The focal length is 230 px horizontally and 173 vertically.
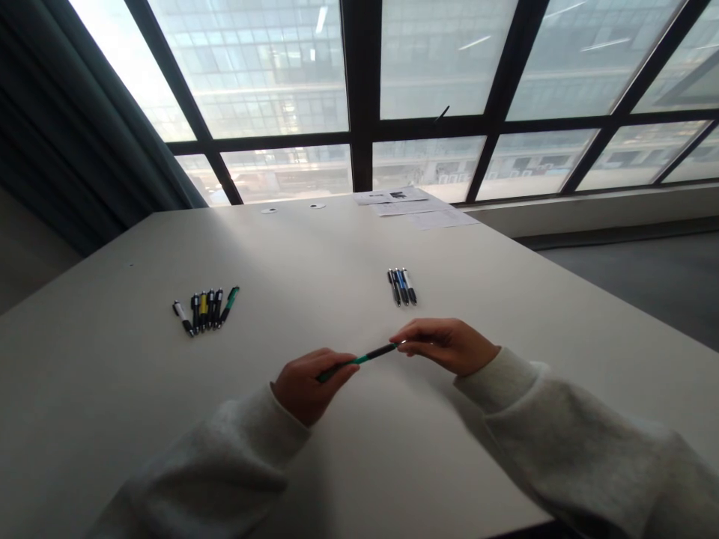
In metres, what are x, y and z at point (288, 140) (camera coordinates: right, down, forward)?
(-0.378, -0.905, 1.224)

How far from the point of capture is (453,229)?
2.398ft

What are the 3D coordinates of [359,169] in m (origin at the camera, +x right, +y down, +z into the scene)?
(-0.002, -0.782, 1.382)

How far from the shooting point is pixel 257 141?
1193mm

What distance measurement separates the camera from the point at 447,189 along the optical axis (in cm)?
173.6

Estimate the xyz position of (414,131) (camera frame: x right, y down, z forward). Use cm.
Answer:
(31.9, -106.4, 136.6)

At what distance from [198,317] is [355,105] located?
56.34 inches

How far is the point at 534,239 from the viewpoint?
1.815 m

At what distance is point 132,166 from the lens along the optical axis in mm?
1052

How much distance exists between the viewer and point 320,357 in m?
0.290

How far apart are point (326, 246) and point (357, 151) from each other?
100.9cm

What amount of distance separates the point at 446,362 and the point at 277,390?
0.190 metres

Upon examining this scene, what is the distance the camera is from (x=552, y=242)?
1.818 meters

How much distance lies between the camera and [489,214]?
1.617 metres

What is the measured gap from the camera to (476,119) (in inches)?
55.47

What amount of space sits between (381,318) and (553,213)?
190.5 centimetres

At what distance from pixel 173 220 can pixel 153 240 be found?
0.209 meters
